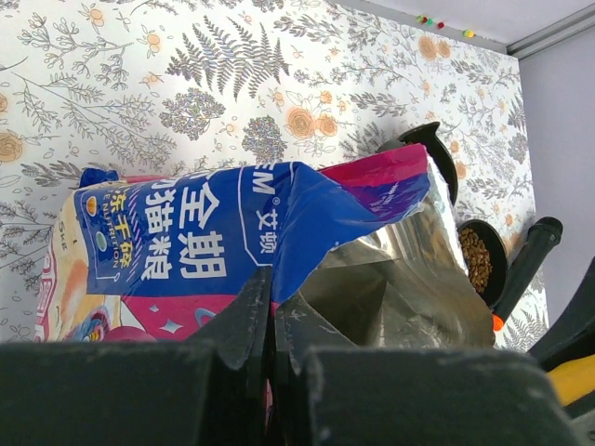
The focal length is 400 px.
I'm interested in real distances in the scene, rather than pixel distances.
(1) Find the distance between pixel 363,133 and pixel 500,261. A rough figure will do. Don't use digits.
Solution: twenty-eight centimetres
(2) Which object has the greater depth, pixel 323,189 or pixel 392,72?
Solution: pixel 392,72
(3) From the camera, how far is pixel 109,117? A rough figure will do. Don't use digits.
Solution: thirty-nine centimetres
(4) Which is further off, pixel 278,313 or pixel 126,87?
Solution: pixel 126,87
